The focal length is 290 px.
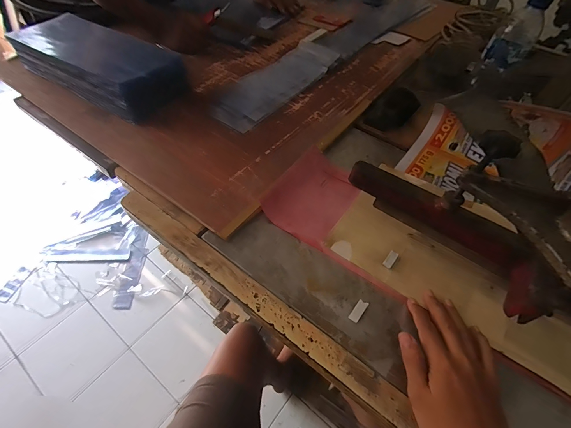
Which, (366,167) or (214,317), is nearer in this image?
(366,167)

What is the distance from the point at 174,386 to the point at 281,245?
97.7 cm

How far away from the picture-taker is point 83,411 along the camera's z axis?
1.006m

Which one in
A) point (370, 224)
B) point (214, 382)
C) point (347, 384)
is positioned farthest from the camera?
point (214, 382)

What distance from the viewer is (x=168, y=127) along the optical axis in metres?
0.584

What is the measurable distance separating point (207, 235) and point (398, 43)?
796 mm

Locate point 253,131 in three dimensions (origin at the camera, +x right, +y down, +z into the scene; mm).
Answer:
(-65, -160, 581)

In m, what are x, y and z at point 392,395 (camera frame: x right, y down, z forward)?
(0.120, 0.205, 0.324)

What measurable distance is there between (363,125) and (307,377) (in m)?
0.940

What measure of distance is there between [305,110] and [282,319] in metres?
0.447

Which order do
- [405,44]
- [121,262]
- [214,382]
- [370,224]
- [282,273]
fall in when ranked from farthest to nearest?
[121,262], [405,44], [214,382], [370,224], [282,273]

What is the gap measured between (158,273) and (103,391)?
1.656 feet

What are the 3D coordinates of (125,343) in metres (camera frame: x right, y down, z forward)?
(-0.660, 0.533, 1.127)

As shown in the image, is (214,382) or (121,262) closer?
(214,382)

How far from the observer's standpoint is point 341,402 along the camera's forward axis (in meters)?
1.065

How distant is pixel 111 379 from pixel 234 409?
0.820 m

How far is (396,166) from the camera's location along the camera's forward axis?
0.567 metres

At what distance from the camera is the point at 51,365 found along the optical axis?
108.5 centimetres

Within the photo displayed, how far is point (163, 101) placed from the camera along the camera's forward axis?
0.595 m

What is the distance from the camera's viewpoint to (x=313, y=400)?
107.4cm

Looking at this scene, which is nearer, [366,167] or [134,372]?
[366,167]

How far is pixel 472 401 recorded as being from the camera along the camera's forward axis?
28.2cm

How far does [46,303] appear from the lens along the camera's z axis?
1.228 meters
